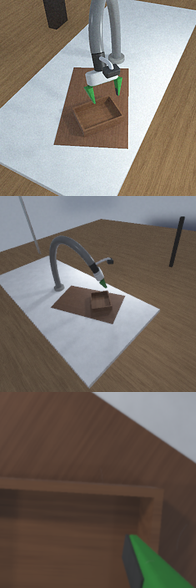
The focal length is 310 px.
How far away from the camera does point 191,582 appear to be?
33.8 cm

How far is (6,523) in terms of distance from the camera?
28.9 centimetres

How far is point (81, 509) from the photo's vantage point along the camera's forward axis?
0.30 metres

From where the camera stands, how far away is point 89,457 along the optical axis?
304 mm

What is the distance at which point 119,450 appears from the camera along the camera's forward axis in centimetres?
31.0

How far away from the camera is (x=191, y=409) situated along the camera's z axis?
12.75 inches

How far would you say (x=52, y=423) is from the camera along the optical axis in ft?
0.96

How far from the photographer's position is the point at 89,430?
0.30 metres
